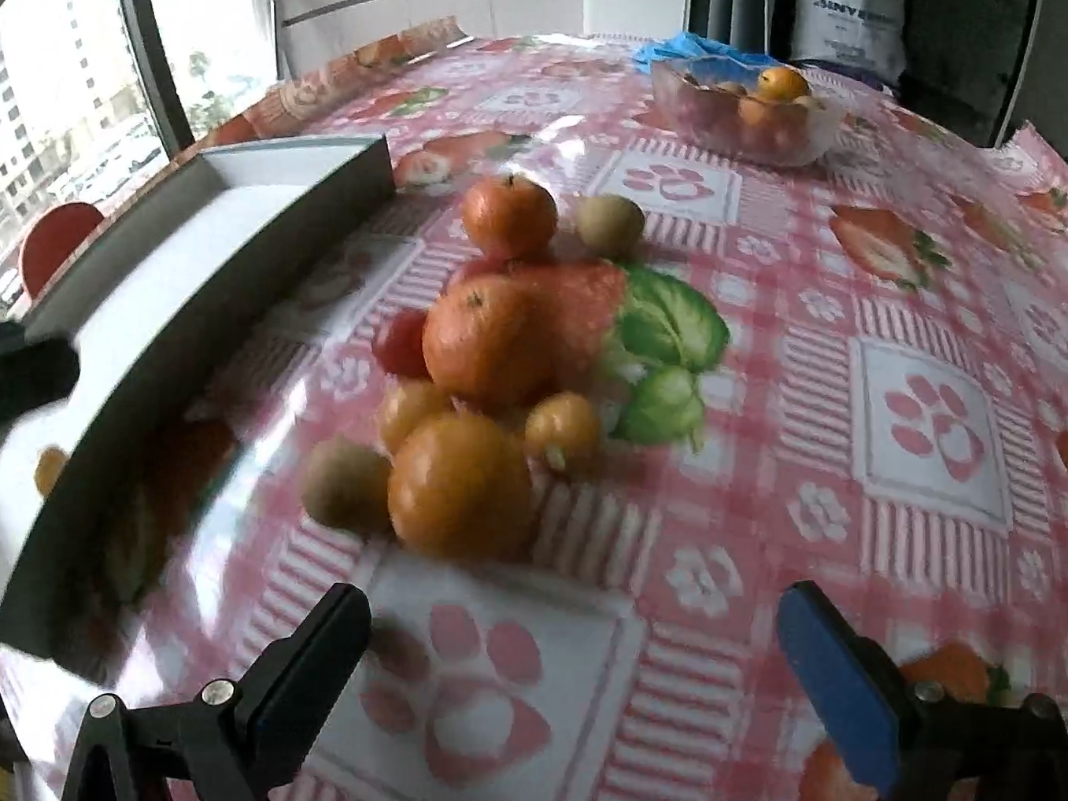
Prompt: Towing the small golden-brown fruit at pixel (x=345, y=475) and the small brown-yellow fruit at pixel (x=607, y=223) away from the lens together, is the small brown-yellow fruit at pixel (x=607, y=223) the trailing one?
Response: No

Prompt: Pulling the small golden-brown fruit at pixel (x=345, y=475) to centre it in the picture: is the trailing edge its right or left side?
Response: Left

Prompt: Working left-to-right across the frame, which of the small brown-yellow fruit at pixel (x=607, y=223) and the red tomato at pixel (x=397, y=347) gets handled last, the small brown-yellow fruit at pixel (x=607, y=223) or the red tomato at pixel (x=397, y=347)?
Response: The small brown-yellow fruit

Prompt: If the camera fired its flash, would the small golden-brown fruit at pixel (x=345, y=475) catch more of that light than the small brown-yellow fruit at pixel (x=607, y=223)?
Response: Yes

